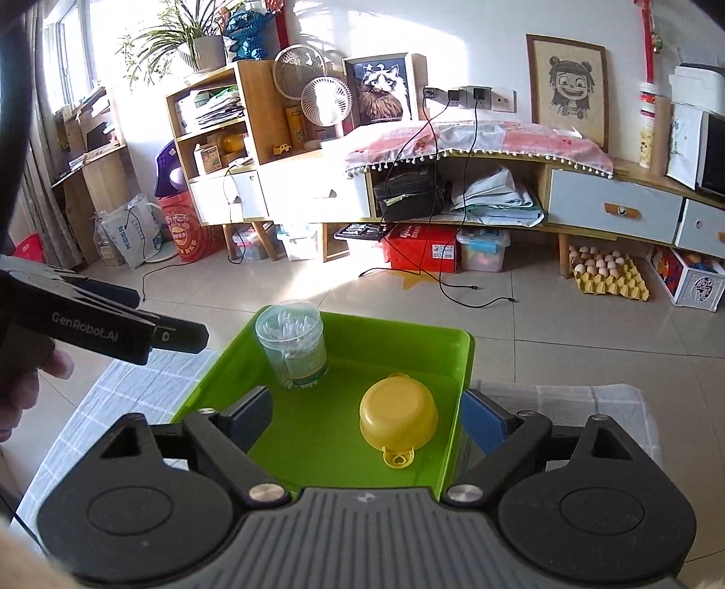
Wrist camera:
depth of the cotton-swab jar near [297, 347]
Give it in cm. approximately 33.4cm
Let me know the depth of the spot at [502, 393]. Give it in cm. approximately 33.4cm
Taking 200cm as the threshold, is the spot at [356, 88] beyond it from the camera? nope
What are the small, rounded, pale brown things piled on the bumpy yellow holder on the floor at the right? They look like eggs.
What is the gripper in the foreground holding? Nothing
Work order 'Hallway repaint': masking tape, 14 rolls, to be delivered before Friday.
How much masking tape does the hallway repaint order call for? It calls for 14 rolls of masking tape.
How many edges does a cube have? Twelve
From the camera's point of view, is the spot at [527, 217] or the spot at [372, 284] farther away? the spot at [372, 284]
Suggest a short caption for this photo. Gripper over a green tray in a sunny room
